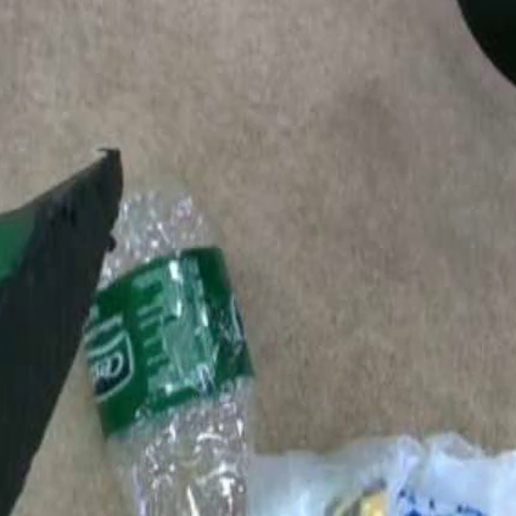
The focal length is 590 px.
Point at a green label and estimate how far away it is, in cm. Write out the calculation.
Location: (162, 334)
Endpoints: (86, 359), (238, 317)
Apparent size = √((238 - 86)² + (359 - 317)²) = 158 px
True size ≈ 7.6 cm
Distance from the camera = focal length × true size / apparent size = 590 × 7.6 / 158 = 28.4 cm
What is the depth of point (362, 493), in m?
0.28
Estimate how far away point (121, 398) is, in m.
0.28
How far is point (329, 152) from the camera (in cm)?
41.6
